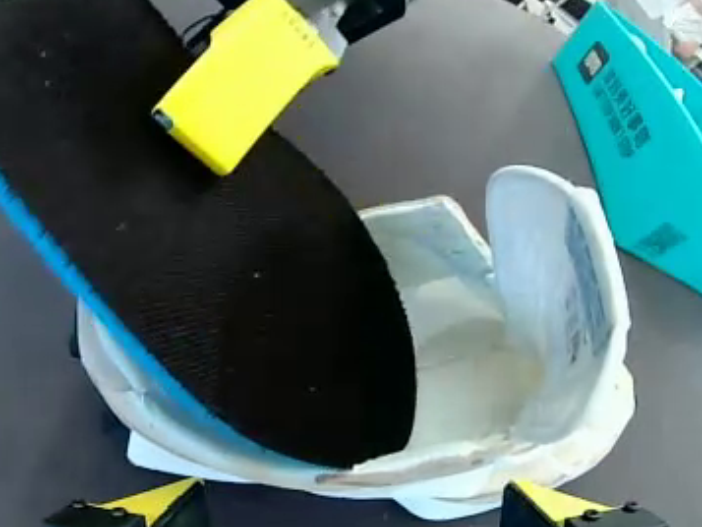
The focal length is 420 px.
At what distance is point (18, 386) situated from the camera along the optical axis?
16.5cm

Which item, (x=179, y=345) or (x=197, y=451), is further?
(x=197, y=451)

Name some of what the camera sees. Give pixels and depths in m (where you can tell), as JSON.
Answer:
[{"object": "insole", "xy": [191, 244], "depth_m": 0.073}, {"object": "shoe", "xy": [537, 325]}]

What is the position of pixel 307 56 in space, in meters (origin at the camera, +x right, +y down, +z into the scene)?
(-0.010, -0.048, 0.087)

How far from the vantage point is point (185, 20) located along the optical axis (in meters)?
0.359

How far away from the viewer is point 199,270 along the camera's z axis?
74 mm

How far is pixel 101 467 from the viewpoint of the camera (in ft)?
0.526

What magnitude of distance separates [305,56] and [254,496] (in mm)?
186

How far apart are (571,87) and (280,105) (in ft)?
1.778

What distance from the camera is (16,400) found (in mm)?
162

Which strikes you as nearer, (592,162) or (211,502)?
(211,502)

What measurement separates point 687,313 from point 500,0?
64.1 centimetres

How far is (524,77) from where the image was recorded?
47.0cm

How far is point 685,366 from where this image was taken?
30.7 cm

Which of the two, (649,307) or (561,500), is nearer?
(561,500)

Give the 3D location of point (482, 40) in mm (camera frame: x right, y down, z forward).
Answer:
(176, -318, 497)

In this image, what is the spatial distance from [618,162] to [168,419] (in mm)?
449

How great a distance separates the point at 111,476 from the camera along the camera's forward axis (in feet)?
0.524
